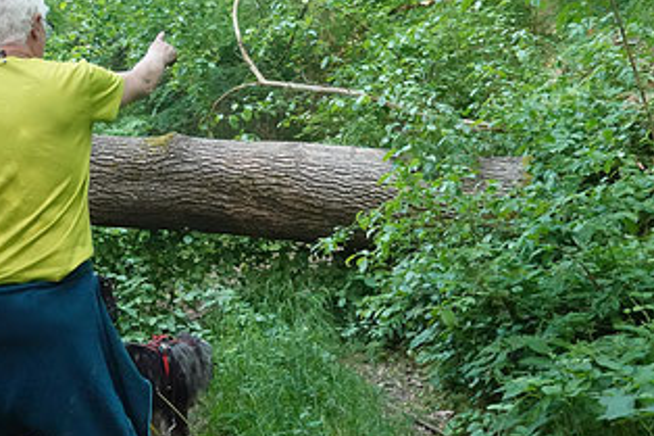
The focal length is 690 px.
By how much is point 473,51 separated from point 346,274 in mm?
2493

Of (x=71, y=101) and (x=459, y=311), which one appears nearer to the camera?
(x=71, y=101)

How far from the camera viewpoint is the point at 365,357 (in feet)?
16.4

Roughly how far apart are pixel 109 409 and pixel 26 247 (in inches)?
23.5

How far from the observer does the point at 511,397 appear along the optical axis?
3.38 metres

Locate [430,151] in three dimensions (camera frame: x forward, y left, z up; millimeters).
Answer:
(4498, -648, 434)

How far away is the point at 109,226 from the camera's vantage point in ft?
19.2

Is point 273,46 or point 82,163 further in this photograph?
point 273,46

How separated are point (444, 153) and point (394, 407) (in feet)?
5.24

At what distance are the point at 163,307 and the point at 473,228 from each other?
294cm

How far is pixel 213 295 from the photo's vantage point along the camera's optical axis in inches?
218

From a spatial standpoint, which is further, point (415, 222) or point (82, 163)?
point (415, 222)

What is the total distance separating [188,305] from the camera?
605 cm

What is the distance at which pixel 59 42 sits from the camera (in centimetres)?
728

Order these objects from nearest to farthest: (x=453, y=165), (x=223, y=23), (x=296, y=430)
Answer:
(x=296, y=430), (x=453, y=165), (x=223, y=23)

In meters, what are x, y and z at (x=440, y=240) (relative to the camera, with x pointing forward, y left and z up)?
(3.99, -0.62, -0.12)

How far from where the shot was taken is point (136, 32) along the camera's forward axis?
735 cm

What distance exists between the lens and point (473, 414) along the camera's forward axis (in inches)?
143

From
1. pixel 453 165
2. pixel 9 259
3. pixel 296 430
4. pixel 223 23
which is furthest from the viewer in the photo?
pixel 223 23

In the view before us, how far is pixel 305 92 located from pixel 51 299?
580 centimetres

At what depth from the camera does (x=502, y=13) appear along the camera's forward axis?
22.1ft

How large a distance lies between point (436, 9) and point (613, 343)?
4.20 m

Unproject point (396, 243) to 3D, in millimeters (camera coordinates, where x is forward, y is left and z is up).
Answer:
(4274, -408, -141)
